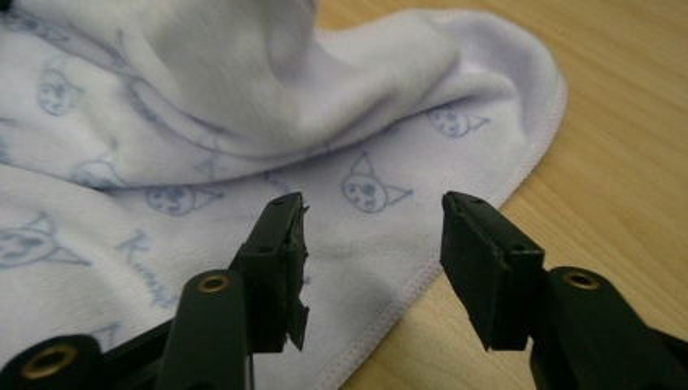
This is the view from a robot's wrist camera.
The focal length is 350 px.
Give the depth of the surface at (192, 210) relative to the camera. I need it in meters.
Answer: 0.135 m.
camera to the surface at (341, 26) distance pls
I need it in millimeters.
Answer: 210 mm.
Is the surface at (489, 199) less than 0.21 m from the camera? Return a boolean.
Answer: True
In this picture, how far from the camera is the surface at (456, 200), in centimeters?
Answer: 9.2 cm.
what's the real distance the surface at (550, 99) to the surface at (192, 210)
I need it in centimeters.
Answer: 17.9 cm.
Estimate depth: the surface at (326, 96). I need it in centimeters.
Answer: 14.5 cm.
